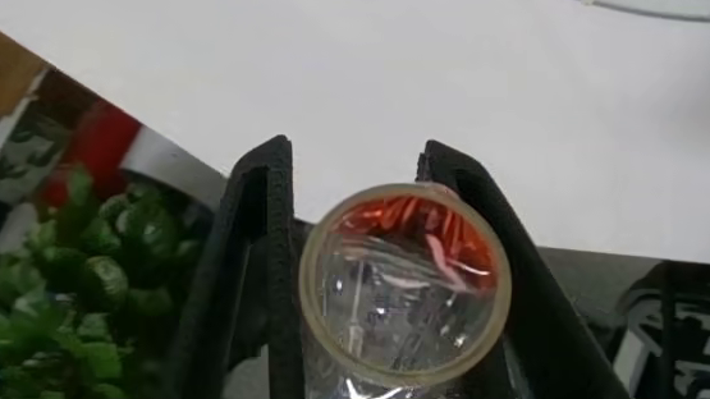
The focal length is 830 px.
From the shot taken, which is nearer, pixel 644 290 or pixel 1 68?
pixel 644 290

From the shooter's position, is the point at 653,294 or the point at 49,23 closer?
the point at 653,294

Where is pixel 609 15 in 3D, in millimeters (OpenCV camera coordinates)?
(63, -46, 210)

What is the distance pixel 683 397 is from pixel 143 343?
1.91m

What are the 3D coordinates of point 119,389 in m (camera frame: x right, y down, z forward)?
(-0.608, 0.489, 2.085)

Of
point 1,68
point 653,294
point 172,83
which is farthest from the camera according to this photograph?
point 1,68

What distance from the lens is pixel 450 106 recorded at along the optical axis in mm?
297

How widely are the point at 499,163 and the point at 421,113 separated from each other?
0.04 metres

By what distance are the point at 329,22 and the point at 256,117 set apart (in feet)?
0.43

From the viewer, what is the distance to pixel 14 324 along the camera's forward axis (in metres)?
2.14

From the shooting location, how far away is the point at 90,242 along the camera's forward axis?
7.192 ft

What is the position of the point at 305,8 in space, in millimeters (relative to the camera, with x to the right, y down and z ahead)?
(-17, -65, 278)

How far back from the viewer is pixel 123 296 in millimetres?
2148

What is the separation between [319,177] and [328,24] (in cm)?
17.5

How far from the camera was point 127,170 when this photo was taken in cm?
242.0

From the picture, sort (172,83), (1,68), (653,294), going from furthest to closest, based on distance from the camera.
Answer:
1. (1,68)
2. (172,83)
3. (653,294)

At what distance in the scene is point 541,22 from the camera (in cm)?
22.6

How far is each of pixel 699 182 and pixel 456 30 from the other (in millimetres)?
92

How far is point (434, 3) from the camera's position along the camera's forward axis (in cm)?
24.0

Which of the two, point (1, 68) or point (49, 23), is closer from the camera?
point (49, 23)

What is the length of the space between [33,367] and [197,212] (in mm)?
625

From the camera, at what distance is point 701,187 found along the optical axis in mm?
269

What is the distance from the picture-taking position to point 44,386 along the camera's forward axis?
2175 mm
